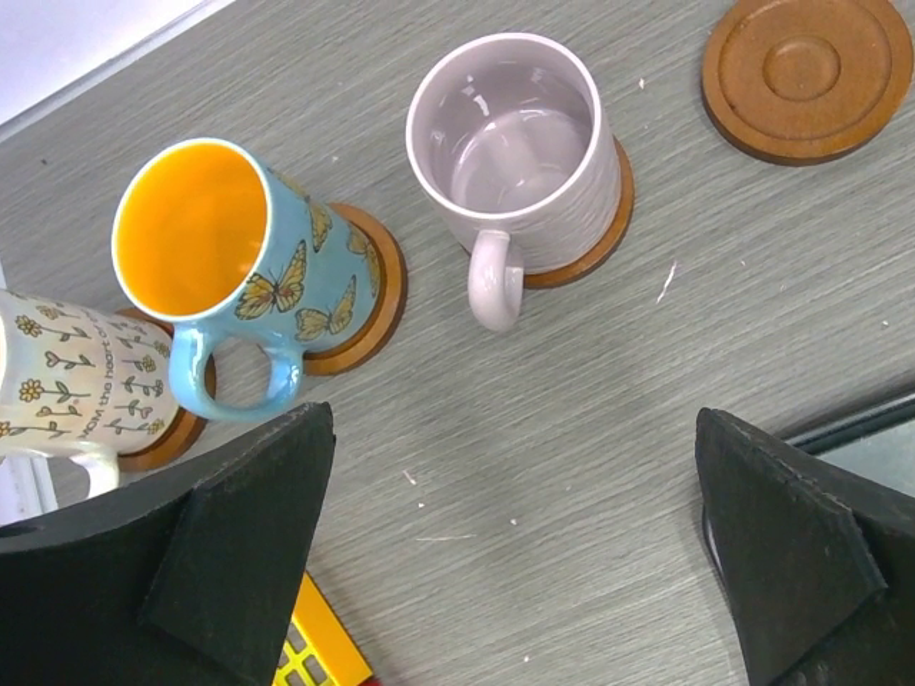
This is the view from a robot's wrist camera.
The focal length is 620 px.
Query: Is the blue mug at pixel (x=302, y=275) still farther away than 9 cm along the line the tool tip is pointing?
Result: yep
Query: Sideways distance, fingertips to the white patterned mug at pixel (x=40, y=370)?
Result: left 23.2 cm
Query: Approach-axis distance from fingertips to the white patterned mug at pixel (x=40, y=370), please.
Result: around 10.0 cm
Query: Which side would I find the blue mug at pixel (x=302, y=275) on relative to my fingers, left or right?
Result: left
